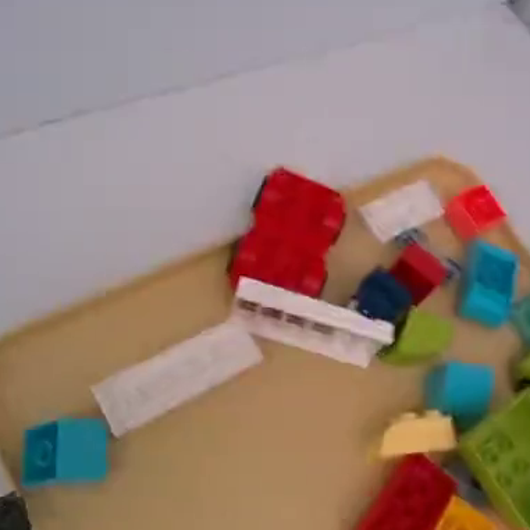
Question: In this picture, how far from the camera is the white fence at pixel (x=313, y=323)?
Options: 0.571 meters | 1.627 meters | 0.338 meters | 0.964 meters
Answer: 0.338 meters

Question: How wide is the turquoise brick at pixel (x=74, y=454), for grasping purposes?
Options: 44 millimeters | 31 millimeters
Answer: 44 millimeters

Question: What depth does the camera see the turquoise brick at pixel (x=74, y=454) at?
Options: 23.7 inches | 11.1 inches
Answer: 11.1 inches

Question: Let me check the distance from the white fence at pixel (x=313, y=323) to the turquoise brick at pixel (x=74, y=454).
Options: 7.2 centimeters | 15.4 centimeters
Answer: 15.4 centimeters

